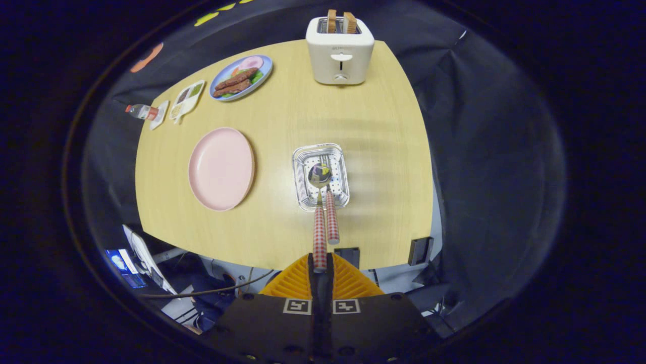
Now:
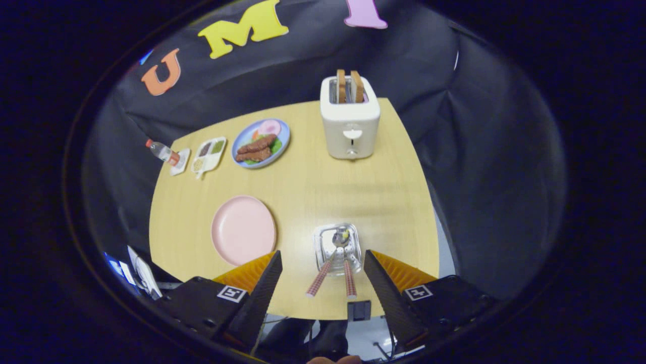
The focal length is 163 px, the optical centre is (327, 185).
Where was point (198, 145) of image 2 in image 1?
[176, 94]
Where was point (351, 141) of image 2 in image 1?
[340, 66]
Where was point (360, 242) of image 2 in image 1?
[347, 170]
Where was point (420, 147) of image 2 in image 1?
[414, 93]
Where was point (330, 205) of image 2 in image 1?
[314, 129]
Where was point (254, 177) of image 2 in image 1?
[232, 109]
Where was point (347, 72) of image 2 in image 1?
[339, 12]
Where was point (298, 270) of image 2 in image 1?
[279, 205]
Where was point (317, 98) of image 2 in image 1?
[305, 36]
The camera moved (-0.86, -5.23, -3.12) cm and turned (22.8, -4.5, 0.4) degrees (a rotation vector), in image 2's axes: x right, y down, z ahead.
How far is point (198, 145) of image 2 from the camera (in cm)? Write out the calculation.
In image 1: (176, 94)
Lens distortion: too large to triangulate
Estimated depth ≈ 54.6 cm
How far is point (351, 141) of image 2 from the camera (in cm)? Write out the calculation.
In image 1: (340, 66)
Lens distortion: too large to triangulate
Estimated depth ≈ 35.9 cm
